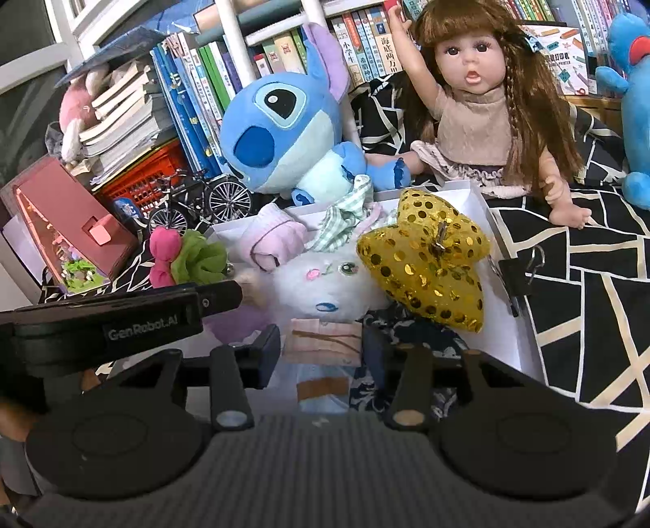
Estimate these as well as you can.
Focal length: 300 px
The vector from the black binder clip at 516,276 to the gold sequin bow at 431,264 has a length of 0.061 metres.
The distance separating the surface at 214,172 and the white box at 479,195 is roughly 0.373 metres.
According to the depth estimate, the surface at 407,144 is 0.359 metres from the camera.
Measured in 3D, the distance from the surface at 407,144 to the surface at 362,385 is 0.316 metres.
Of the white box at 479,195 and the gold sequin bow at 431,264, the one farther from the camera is the white box.
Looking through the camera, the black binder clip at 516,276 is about 0.160 metres away.
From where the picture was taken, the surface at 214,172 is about 0.437 metres away.
